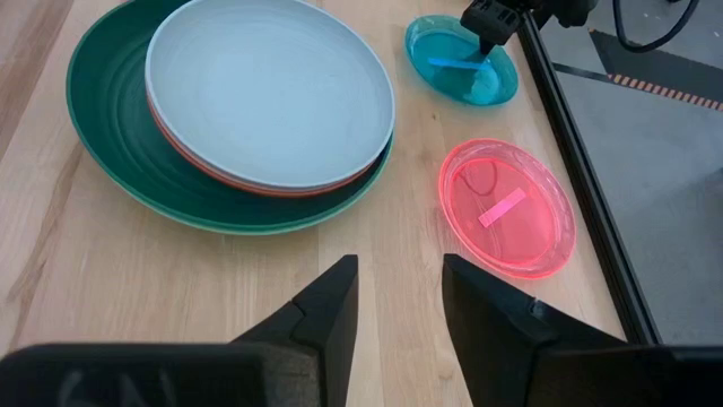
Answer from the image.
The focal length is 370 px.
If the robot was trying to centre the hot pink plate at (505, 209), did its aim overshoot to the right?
no
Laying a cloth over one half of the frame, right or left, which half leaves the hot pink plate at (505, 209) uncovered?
left
